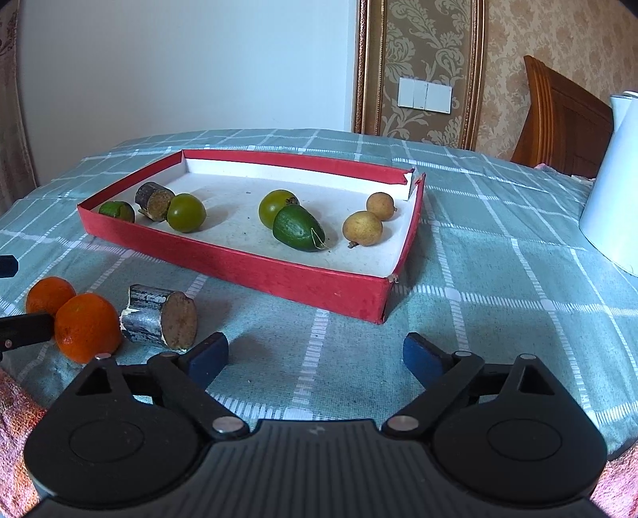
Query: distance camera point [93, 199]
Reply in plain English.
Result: Point [93, 199] sits about 24.9 centimeters away.
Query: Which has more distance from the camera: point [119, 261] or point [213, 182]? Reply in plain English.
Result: I'd go with point [213, 182].
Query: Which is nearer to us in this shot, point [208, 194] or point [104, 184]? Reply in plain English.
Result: That would be point [208, 194].
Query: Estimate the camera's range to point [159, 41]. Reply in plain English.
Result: Its depth is about 60.8 centimeters.
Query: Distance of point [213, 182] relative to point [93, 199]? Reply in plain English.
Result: Best guess: 14.8 centimeters.
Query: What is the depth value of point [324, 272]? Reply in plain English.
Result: Close to 15.6 centimeters.
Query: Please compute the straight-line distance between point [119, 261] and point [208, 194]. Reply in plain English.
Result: Looks like 13.1 centimeters.
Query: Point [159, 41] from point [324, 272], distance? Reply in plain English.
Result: About 94.0 centimeters.
